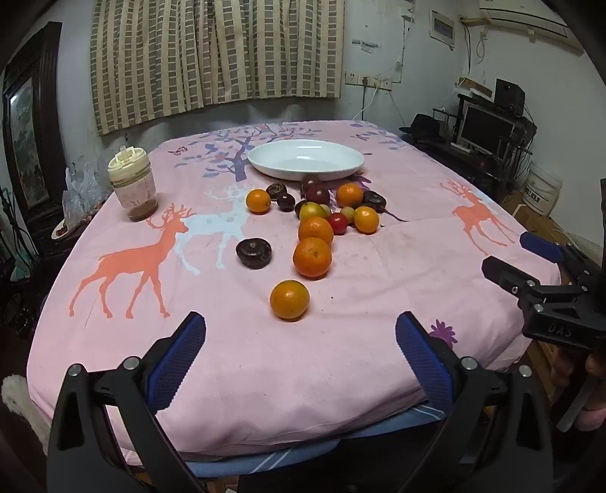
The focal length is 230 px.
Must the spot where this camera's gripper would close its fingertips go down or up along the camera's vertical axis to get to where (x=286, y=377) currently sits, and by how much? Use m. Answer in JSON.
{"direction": "down", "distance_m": 0.066}

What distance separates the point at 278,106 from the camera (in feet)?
3.843

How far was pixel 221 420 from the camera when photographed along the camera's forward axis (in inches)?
5.35

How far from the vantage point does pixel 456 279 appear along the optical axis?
24.2cm

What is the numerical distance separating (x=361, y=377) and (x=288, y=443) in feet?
0.285

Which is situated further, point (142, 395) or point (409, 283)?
point (409, 283)

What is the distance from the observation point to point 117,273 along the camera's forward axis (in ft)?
0.826

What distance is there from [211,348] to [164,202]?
1.075ft

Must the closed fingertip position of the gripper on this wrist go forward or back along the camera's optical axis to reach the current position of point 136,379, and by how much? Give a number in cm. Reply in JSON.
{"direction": "back", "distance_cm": 7.5}

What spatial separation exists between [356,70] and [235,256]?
56.52 inches

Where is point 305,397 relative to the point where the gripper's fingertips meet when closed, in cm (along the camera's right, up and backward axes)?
(0.5, -7.8, -2.2)

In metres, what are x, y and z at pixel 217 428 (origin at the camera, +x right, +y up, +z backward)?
(-0.063, -0.138, -0.132)

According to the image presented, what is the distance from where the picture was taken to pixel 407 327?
0.306 ft

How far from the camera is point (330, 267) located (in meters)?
0.274

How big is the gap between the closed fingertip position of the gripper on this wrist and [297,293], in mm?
78

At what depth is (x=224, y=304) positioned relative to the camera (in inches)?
9.05

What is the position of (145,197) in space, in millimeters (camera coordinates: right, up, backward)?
(-270, 92, -336)

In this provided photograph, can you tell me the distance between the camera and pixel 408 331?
92 millimetres

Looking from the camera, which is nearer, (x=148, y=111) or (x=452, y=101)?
(x=148, y=111)

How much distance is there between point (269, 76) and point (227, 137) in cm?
58.3

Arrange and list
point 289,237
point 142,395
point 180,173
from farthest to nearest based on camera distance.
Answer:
point 180,173, point 289,237, point 142,395

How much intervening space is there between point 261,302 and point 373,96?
1.525 m

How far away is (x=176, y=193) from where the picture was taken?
1.353ft

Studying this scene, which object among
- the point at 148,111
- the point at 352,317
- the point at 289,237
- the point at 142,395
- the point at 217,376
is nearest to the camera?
the point at 142,395

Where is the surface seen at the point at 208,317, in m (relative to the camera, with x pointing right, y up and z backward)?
(-0.092, -0.068, -0.216)

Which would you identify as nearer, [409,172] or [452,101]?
[409,172]

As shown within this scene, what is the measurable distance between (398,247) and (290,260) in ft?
0.483
